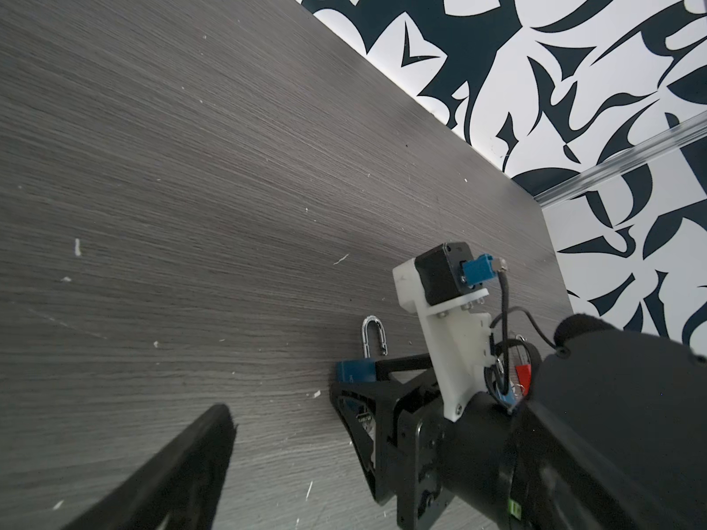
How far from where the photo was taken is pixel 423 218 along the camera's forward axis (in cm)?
41.4

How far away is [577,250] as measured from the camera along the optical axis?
75.8 cm

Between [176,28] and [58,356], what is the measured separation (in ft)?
0.856

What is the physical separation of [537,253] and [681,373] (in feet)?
2.193

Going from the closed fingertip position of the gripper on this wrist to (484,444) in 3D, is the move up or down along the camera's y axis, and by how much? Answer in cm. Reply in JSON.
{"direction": "down", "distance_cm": 4.0}

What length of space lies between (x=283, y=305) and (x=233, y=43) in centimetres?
25.5

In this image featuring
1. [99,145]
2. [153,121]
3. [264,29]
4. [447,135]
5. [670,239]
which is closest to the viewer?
[99,145]

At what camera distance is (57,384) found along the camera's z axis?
162 millimetres

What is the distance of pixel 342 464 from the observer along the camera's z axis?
0.236 meters

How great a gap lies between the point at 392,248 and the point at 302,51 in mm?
256

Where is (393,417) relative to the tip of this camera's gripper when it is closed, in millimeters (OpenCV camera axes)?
(17, 33, 73)

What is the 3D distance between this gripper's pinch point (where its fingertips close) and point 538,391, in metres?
0.057

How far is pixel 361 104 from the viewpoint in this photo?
0.409 meters

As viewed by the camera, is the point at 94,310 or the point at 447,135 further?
the point at 447,135

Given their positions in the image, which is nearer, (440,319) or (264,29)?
(440,319)

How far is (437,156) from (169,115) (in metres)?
0.399

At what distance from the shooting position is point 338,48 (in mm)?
417

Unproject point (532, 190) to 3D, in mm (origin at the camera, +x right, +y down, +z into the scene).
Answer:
(523, -205, 821)

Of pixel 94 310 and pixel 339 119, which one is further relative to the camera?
pixel 339 119

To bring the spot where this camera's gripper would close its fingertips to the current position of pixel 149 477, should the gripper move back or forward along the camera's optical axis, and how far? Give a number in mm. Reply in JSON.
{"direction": "back", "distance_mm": 27}

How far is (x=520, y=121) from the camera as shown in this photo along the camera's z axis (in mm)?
617

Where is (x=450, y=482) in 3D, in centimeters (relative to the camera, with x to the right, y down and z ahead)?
(5.4, 11.3, 16.5)

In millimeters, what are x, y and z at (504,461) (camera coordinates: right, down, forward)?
(75, 90, 144)

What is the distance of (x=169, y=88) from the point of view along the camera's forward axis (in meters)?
0.246

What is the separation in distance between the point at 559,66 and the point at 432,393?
63.2cm

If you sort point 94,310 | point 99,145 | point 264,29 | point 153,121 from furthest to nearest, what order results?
point 264,29
point 153,121
point 99,145
point 94,310

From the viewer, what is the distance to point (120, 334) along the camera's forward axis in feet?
0.597
